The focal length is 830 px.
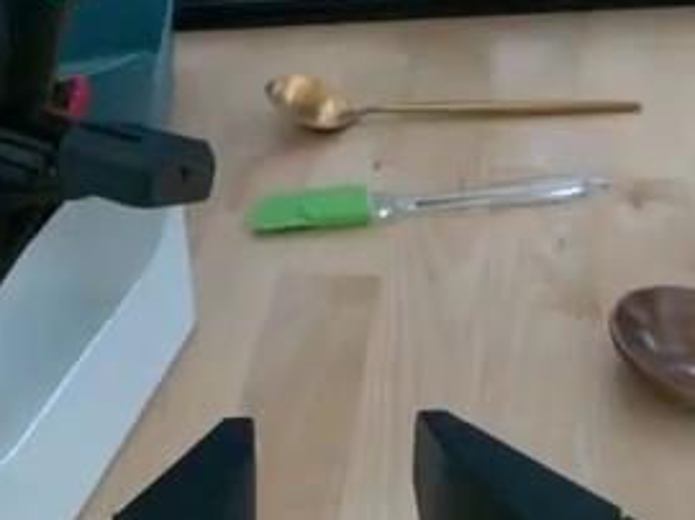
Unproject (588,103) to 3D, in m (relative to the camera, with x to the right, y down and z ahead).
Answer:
(0.131, -0.085, 0.480)

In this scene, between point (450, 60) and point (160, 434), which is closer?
point (160, 434)

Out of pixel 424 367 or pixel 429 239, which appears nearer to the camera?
pixel 424 367

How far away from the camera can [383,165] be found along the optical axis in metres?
0.458

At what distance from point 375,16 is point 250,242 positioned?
0.861 feet

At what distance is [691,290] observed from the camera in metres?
0.335

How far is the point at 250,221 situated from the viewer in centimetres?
42.3

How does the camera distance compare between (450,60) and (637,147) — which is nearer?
(637,147)

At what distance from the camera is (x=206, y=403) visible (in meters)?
0.330

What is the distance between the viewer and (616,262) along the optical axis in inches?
14.89

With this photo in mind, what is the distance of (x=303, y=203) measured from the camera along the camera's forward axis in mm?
426

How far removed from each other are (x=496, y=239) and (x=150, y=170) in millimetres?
199

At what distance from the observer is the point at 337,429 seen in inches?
12.42

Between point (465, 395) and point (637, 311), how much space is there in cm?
7.0

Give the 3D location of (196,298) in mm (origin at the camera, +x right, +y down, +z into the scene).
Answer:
(-71, 18, 384)

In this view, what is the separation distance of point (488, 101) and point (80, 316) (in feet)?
0.869

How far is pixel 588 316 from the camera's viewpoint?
35.4cm

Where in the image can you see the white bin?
(67, 377)
